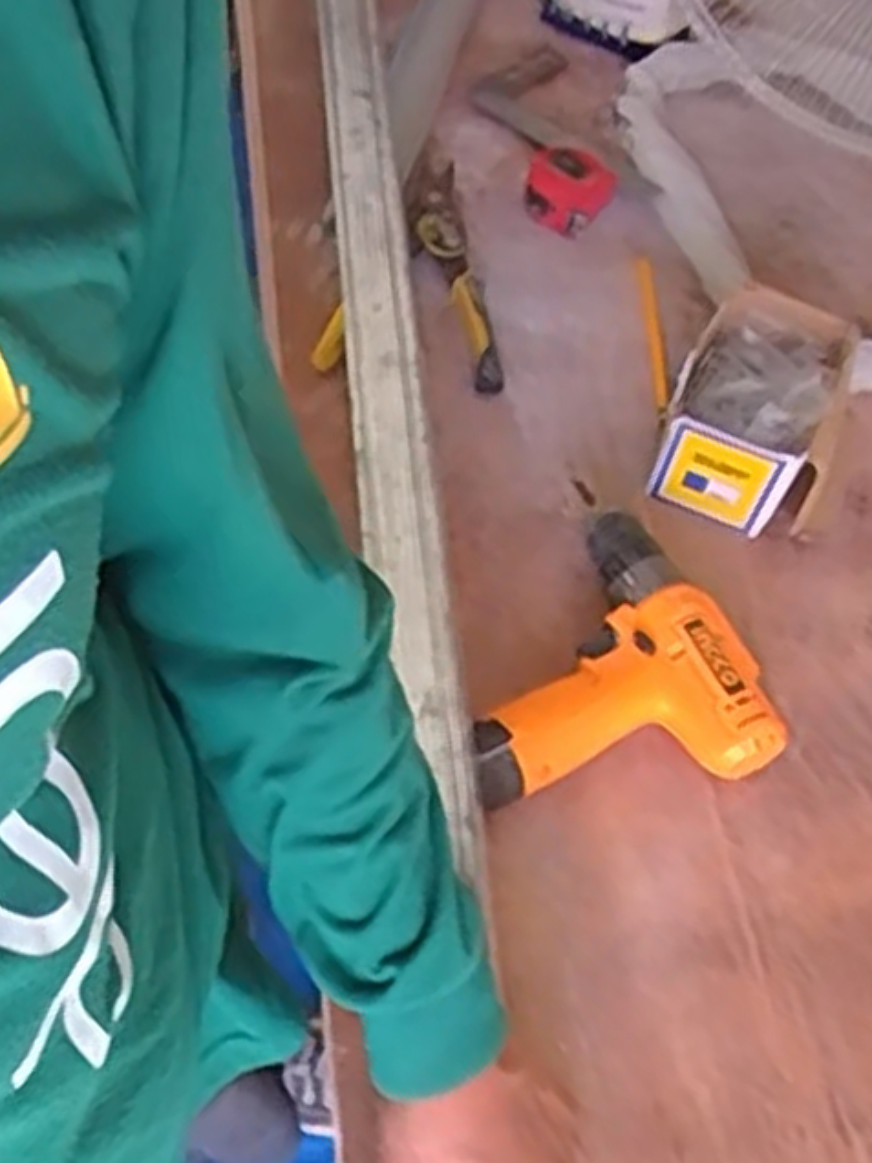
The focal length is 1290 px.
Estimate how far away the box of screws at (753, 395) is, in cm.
88.2
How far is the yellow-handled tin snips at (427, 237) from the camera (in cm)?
97.9
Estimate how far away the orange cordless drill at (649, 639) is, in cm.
79.8
